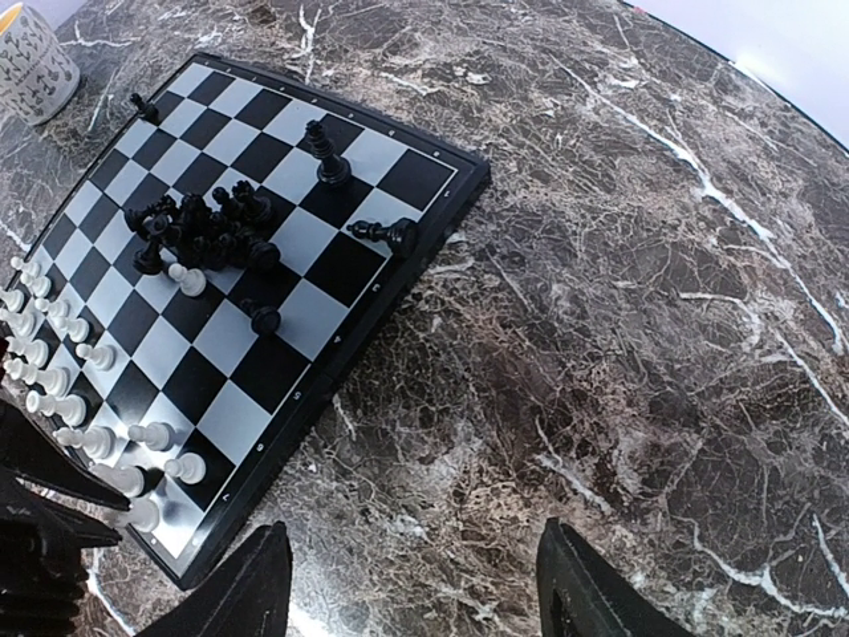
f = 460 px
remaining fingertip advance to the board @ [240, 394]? Around 4.5 in forward.
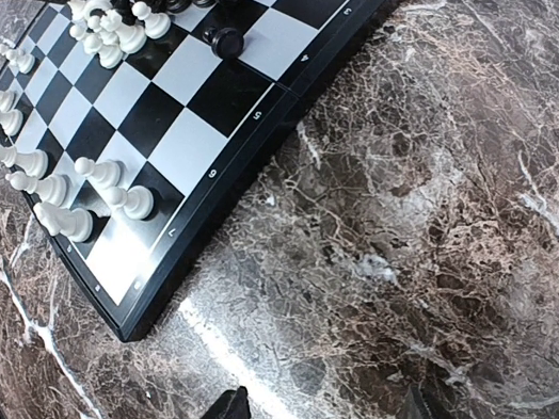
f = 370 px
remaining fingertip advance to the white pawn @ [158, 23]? Around 5.2 in forward.
